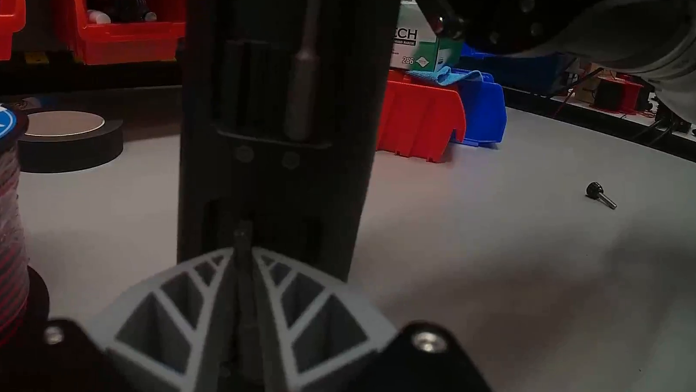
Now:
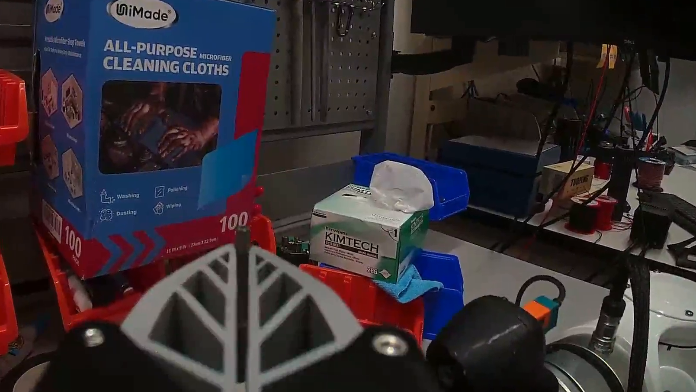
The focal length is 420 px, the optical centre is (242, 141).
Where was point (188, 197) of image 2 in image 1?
out of view
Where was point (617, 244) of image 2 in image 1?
[643, 122]
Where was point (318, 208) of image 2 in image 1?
hidden
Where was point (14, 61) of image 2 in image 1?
out of view
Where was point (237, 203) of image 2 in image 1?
out of view
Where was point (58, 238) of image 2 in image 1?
out of view
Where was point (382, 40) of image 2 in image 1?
out of view
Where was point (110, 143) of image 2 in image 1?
out of view
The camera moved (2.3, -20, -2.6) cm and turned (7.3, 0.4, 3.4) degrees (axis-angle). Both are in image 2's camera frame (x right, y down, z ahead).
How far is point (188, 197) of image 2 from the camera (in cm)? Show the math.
Same point in image 1: out of view, so can't triangulate
Estimated depth ≈ 38.0 cm
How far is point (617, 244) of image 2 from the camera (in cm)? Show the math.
Same point in image 1: (643, 122)
Lens distortion: too large to triangulate
Estimated depth ≈ 73.1 cm
